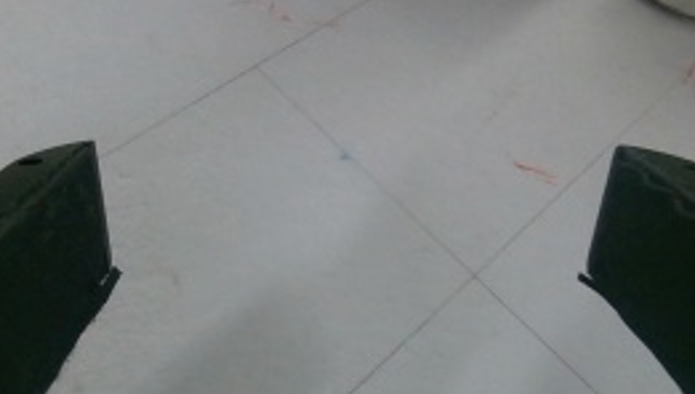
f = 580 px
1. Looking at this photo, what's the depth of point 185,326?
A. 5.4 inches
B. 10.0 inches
A.
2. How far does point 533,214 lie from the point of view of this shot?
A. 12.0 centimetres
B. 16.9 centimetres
B.
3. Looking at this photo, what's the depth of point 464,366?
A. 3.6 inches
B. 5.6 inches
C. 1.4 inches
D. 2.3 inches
B.
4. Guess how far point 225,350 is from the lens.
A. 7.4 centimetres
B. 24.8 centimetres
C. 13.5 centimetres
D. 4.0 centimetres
C.
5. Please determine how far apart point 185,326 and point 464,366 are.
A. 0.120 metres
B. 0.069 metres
B.
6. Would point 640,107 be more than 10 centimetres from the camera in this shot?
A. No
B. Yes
B.
